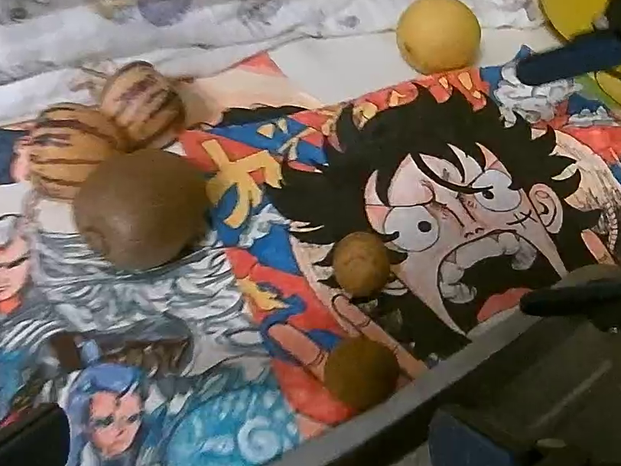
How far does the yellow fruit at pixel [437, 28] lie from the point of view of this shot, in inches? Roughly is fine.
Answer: ~13in
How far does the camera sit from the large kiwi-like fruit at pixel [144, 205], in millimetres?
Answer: ~243mm
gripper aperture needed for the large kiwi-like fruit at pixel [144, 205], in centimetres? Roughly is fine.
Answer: ~6cm
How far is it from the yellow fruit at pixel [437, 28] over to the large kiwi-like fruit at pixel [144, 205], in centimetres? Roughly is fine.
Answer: ~23cm
